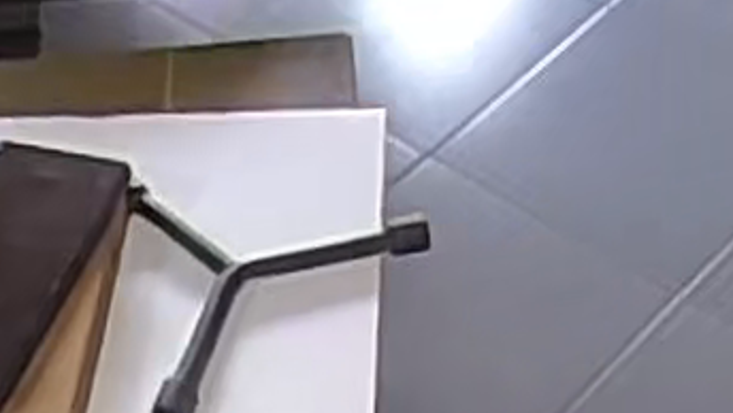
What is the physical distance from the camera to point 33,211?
0.753 m

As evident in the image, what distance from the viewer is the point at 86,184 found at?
0.767 metres

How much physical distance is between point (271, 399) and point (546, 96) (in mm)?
1554

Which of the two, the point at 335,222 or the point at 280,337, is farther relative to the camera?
the point at 335,222

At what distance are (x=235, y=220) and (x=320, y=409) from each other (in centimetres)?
16.1

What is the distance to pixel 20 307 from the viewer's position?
0.719 meters

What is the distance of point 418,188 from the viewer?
2.118 meters

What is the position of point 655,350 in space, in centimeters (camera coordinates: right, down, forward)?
(32.9, 16.4, 180.6)

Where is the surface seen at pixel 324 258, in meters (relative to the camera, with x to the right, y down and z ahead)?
(-0.020, 0.025, 0.755)

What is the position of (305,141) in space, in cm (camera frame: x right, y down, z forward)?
(-3.1, -3.4, 83.1)

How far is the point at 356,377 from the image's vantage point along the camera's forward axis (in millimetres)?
718

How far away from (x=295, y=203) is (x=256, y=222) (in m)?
0.023

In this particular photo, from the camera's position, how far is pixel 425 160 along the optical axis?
6.943 ft

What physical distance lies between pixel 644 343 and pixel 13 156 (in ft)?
3.772

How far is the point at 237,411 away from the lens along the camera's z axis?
704 millimetres

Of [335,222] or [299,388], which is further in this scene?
[335,222]

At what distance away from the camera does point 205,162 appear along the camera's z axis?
32.75 inches

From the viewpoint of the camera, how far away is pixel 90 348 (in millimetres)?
713

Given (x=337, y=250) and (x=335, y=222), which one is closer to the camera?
(x=337, y=250)

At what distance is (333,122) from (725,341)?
1125 millimetres
